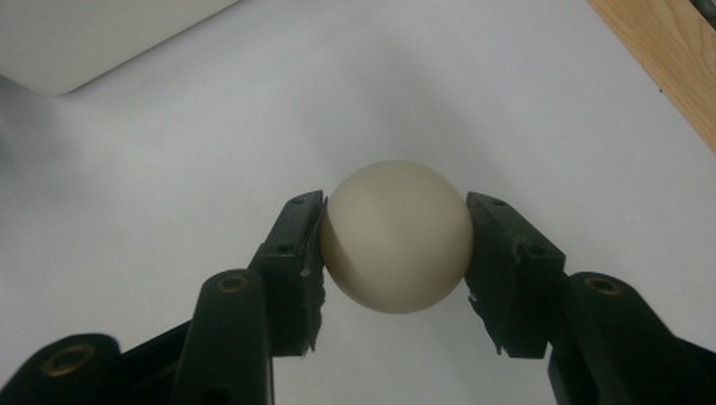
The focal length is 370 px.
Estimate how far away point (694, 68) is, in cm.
29.6
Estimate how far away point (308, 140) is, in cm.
24.9
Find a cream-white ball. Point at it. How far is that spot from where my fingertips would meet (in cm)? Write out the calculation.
Where the fingertips would meet: pixel (386, 223), depth ≈ 11.2 cm
Cream-white ball: pixel (394, 235), depth ≈ 8.7 cm
Ahead = object depth - fingertip depth = 8.7 - 11.2 = -2.5 cm
Right of the fingertips ≈ 0.0 cm
Down from the fingertips ≈ 0.1 cm
Distance = sqrt(ahead^2 + right^2 + down^2) = sqrt((-2.5)^2 + 0.0^2 + 0.1^2) = 2.5 cm
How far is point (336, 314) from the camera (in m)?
0.233
